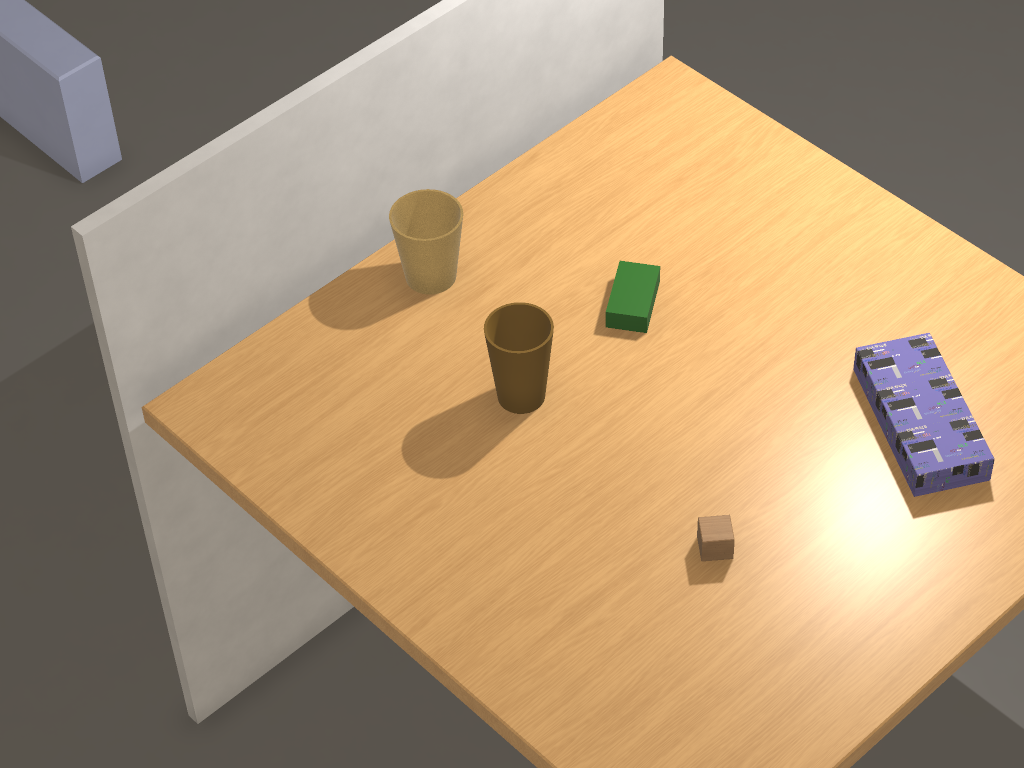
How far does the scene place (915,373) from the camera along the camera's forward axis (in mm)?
2467

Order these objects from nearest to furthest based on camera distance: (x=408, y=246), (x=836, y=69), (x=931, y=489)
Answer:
(x=931, y=489) → (x=408, y=246) → (x=836, y=69)

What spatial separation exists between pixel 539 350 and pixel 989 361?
0.52m

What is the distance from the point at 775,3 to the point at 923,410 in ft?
5.59

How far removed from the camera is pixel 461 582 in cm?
234.0

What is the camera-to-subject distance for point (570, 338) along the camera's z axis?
101.07 inches

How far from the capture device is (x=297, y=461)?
2.46 metres

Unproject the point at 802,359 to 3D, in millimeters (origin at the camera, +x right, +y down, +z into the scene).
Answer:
(325, -27, 2535)

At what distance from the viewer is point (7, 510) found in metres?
3.26

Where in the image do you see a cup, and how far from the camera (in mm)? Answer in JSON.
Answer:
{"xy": [428, 238], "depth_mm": 2636}

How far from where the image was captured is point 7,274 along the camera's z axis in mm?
3586

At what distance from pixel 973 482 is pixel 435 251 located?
648 mm

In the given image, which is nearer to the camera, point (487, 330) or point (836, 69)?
point (487, 330)

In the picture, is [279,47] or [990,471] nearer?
[990,471]

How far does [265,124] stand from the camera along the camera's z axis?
8.025ft

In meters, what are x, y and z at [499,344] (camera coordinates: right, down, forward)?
(-0.014, -0.043, 2.477)

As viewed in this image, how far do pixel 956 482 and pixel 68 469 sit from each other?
56.91 inches

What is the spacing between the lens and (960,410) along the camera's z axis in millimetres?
2429
